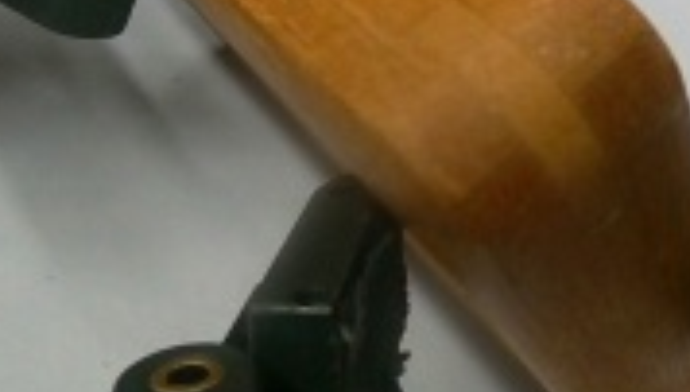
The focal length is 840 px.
Prompt: How much greater is the camera distance to pixel 296,157 than to the board at 439,25?
Response: approximately 14.2cm

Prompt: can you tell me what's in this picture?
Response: it's a blurry close-up of a smooth brown wooden object on a pale grey surface, with dark gripper parts next to it.

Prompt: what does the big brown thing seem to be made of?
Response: it looks like it's made of smooth, varnished wood.

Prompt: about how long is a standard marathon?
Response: about 42.2 km

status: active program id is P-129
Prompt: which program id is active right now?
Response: P-129

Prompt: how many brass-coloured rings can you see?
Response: just one

